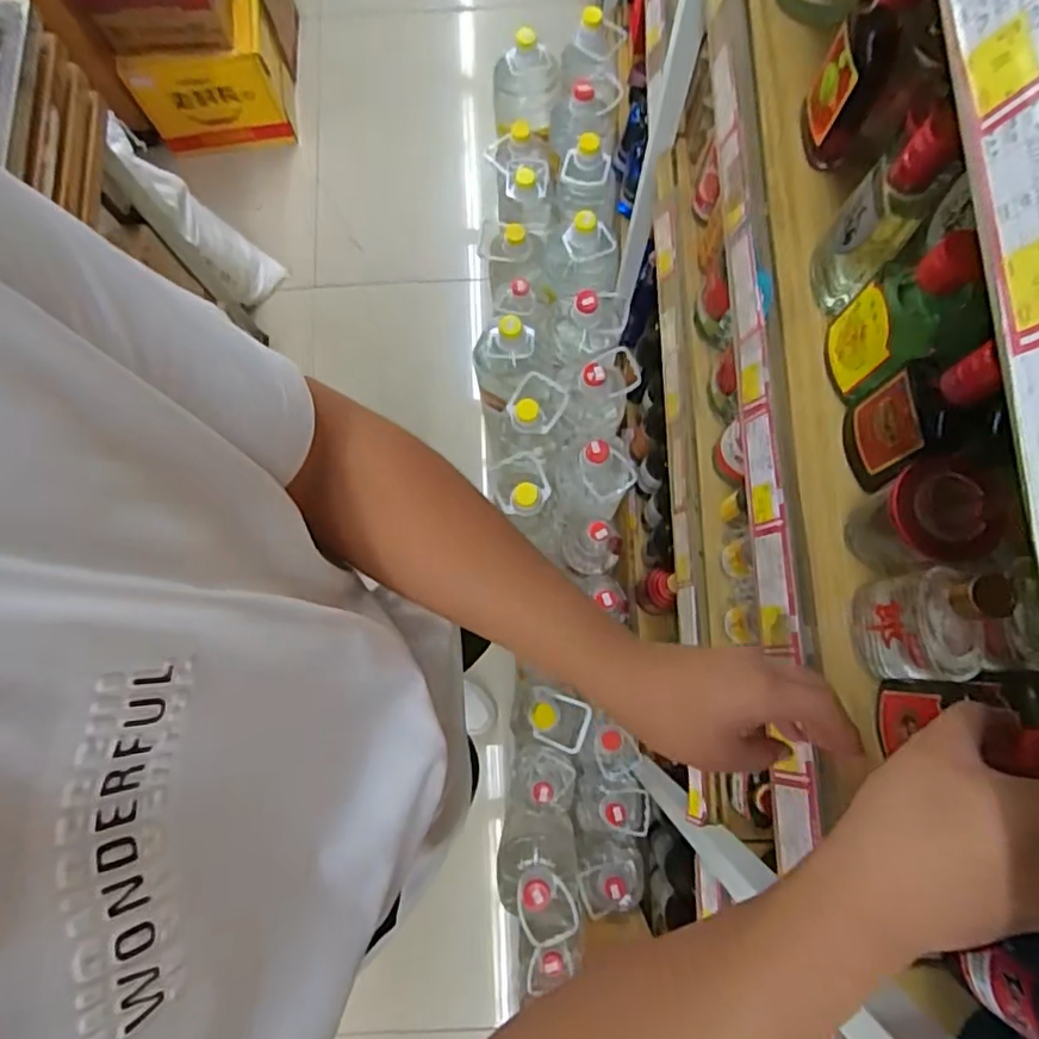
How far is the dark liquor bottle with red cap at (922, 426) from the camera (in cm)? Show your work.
Opposite edges: (846, 459), (999, 364)
Real size ~ 11.8 cm
Size in pixels = sqrt((999 - 846)**2 + (459 - 364)**2) = 180 px
Focal length ~ 660 px
Distance from the camera = focal length * real size / size in pixels = 660 * 11.8 / 180 = 43.3 cm
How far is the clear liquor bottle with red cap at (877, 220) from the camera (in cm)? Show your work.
Opposite edges: (956, 119), (815, 301)
Real size ~ 15.7 cm
Size in pixels = sqrt((956 - 815)**2 + (301 - 119)**2) = 230 px
Distance from the camera = focal length * real size / size in pixels = 660 * 15.7 / 230 = 45.1 cm
